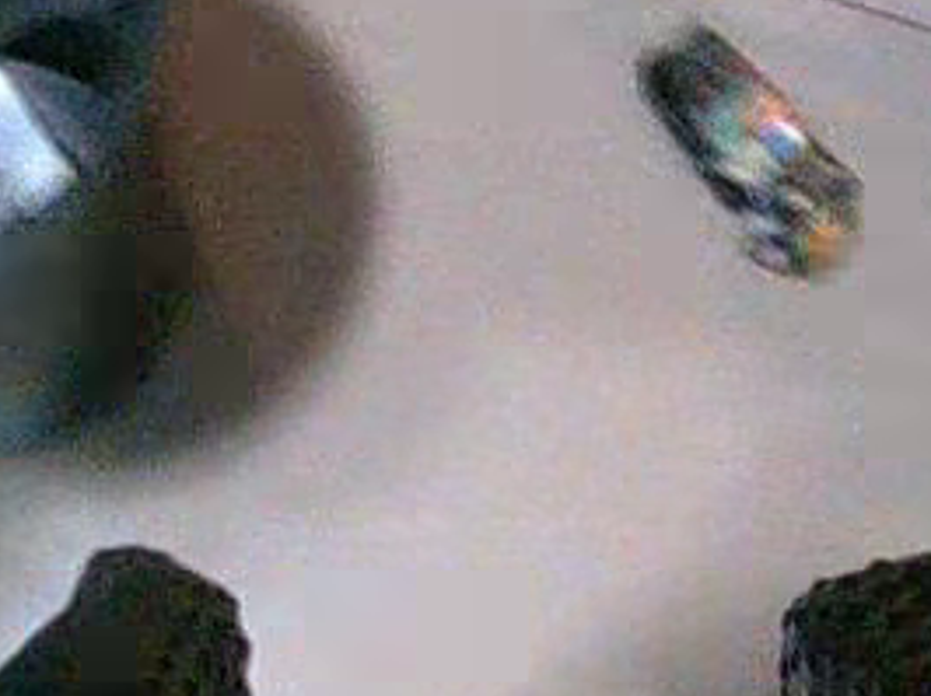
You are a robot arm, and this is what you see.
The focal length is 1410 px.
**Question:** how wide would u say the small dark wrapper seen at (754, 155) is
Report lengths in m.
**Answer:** Approximately 0.055 meters

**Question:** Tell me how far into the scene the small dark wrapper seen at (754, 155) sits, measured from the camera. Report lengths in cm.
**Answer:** Approximately 65.1 centimeters

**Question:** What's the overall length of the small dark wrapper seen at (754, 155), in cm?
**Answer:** Approximately 12.9 centimeters

